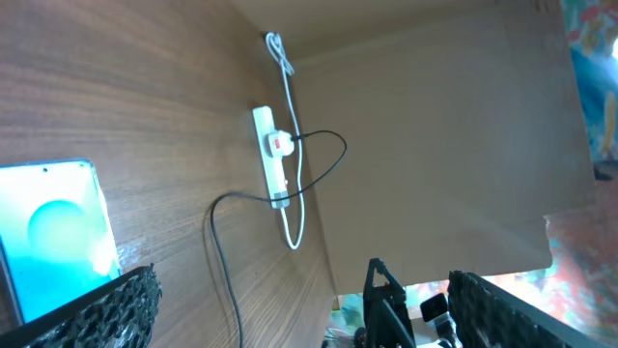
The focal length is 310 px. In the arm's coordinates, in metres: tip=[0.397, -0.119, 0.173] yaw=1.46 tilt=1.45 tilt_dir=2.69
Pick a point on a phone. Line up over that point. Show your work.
Phone: at (59, 259)
Going straight down, the gripper lands: left of the picture
Gap right in the picture ≈ 0.036 m
Gap up in the picture ≈ 0.058 m
Picture right, in the arm's axes = (cos(yaw), sin(yaw)) = (cos(1.46), sin(1.46)) = (0.111, 0.994)
Picture up, in the arm's axes = (-sin(yaw), cos(yaw)) = (-0.994, 0.111)
Move = gap right × picture right + gap up × picture up = 0.036 × (0.111, 0.994) + 0.058 × (-0.994, 0.111) = (-0.054, 0.042) m
Goal = tip + move = (0.397, -0.119) + (-0.054, 0.042) = (0.343, -0.077) m
Distance to move = √((-0.054)² + 0.042²) = 0.068 m
Lined up before moving (within 0.02 m)? 0.068 ≥ 0.02, so no
